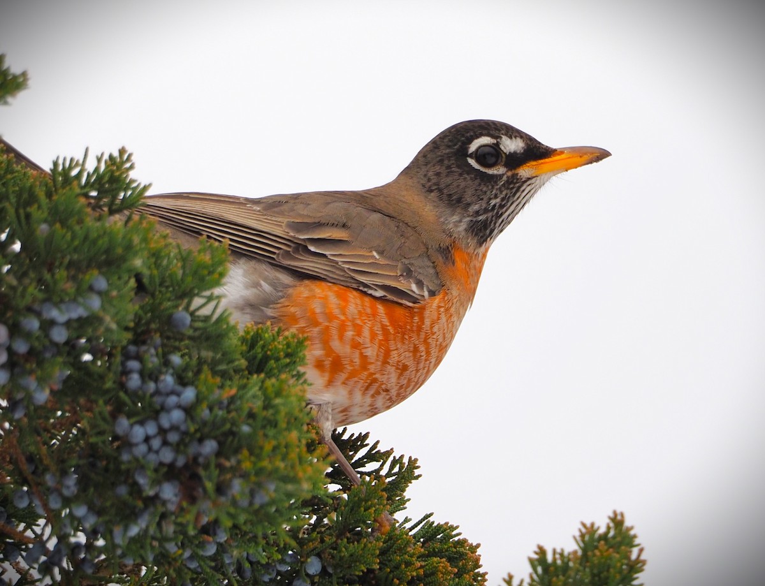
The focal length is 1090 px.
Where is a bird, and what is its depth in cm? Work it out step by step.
Location: (373, 261)
Opposite edges: (243, 322), (607, 150)
Size in pixels = √((607 - 243)² + (322 - 150)²) = 403 px
Actual size ≈ 10.3 cm
Distance from the camera = focal length · actual size / size in pixels = 1090 · 10.3 / 403 = 27.9 cm
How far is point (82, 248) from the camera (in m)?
0.168
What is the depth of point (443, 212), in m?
0.324
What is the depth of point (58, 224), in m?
0.168
